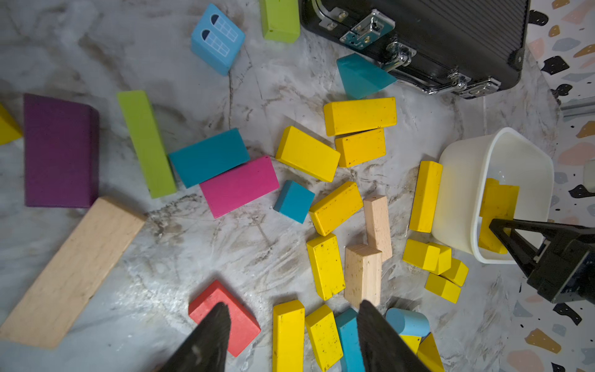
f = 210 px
Q: To bring the purple block at (60, 123) to the red block at (244, 332), should the robot move it toward the left or the right side of the image?
A: right
Q: Would the lime-green bar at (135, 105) come within reach after the fingertips travel 30 cm straight toward it?
A: Yes.
Q: Taking the pink block at (230, 190) as reference, does the purple block at (60, 123) lie to the right or left of it in the picture?
A: left
Q: Looking at the purple block at (60, 123), would the red block at (244, 332) have to come closer to the camera or go farther from it to end up there?
A: closer
